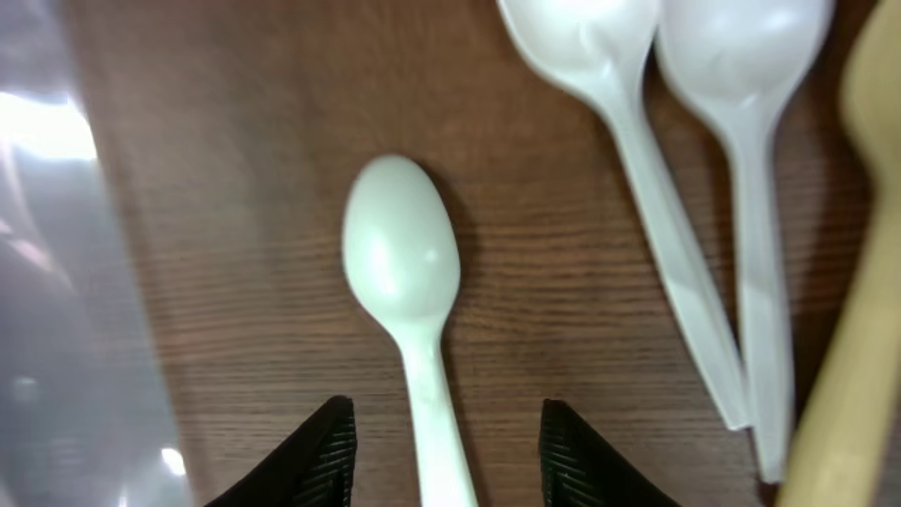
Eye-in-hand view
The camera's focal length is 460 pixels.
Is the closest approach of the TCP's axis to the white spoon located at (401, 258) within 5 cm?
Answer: yes
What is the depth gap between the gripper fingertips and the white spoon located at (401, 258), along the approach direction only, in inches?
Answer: Approx. 1.7 in.
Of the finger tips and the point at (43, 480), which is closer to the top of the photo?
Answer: The finger tips are nearer the top of the photo than the point at (43, 480).
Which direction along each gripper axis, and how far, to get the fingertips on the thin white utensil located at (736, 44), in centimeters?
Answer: Shift 7.1 cm right, 7.1 cm up and 5.0 cm forward.
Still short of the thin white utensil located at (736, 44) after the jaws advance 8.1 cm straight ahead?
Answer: no
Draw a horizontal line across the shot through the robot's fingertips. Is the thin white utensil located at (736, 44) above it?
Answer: Yes.
